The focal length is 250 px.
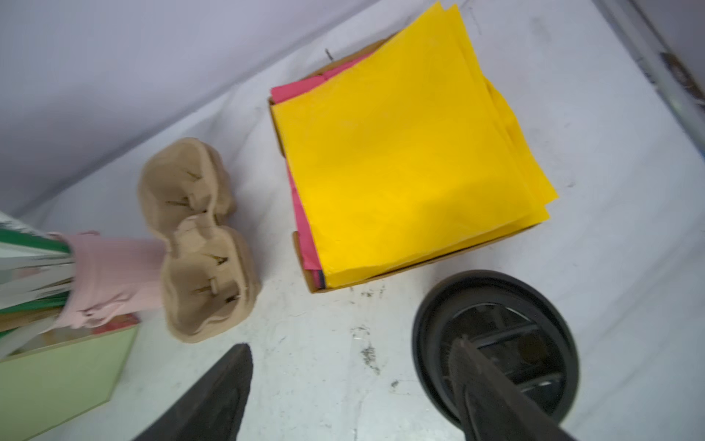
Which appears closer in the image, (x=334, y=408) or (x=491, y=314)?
(x=491, y=314)

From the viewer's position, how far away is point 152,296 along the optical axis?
314 millimetres

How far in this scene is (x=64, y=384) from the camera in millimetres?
289

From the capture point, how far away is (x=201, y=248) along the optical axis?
0.283 metres

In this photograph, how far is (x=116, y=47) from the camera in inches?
11.63

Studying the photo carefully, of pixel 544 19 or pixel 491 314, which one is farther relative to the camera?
pixel 544 19

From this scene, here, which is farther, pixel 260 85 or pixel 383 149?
pixel 260 85

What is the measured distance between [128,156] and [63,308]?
10.23 inches

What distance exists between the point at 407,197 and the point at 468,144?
0.070m

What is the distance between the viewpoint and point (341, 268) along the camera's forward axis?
24.2 cm

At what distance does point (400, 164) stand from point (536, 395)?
0.181m

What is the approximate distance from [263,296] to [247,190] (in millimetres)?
132

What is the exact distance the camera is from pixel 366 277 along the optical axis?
0.769 feet

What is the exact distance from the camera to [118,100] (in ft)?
1.165

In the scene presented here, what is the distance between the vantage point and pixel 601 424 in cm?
21.2

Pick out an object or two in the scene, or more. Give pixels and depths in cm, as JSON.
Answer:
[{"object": "lid", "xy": [450, 324], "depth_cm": 14.3}]

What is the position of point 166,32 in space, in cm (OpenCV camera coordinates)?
(-22.1, -20.6, 29.9)

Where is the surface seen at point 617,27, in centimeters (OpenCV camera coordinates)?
(27.6, -17.8, 25.3)
